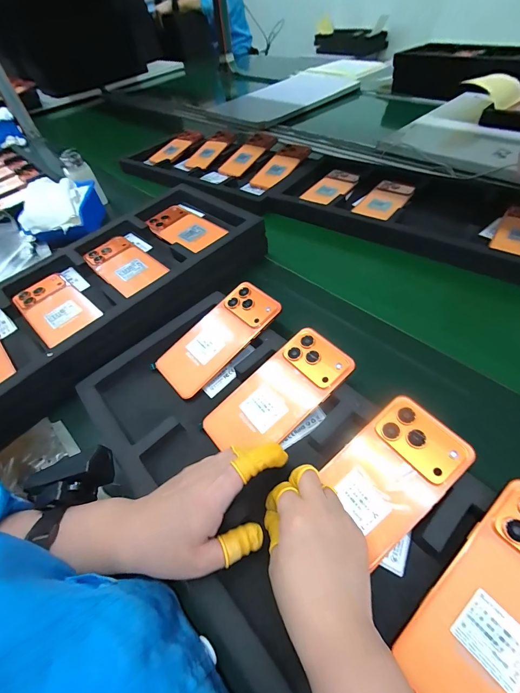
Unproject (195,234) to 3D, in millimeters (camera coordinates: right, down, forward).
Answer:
(-106, -183, 499)

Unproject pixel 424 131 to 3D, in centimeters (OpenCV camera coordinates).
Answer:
(42.3, -55.5, 78.3)

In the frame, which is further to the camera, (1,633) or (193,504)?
(193,504)

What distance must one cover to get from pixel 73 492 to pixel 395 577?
10.62 inches

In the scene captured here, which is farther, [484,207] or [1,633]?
[484,207]

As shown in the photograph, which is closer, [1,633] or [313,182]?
[1,633]

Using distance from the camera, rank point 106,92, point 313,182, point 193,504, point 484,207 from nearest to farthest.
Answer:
1. point 193,504
2. point 484,207
3. point 313,182
4. point 106,92

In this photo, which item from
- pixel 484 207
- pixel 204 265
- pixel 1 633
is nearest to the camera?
pixel 1 633

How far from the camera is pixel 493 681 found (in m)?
0.190

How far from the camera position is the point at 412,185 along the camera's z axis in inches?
23.40

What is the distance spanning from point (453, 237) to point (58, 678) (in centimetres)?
62.0

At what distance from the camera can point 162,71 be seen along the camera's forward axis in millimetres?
1635

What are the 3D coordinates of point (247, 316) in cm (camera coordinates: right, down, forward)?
(-1.5, -3.8, 38.4)

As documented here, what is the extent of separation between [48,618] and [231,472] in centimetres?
12.4

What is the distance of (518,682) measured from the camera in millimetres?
187

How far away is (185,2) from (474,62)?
1642mm

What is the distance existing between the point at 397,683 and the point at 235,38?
2860 mm

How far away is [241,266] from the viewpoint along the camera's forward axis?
19.02 inches

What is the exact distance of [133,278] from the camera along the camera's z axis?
0.456 metres

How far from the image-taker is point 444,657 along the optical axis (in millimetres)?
199

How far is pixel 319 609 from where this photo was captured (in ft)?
0.602

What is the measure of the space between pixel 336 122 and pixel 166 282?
108.0 cm

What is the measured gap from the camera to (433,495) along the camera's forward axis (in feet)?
0.799
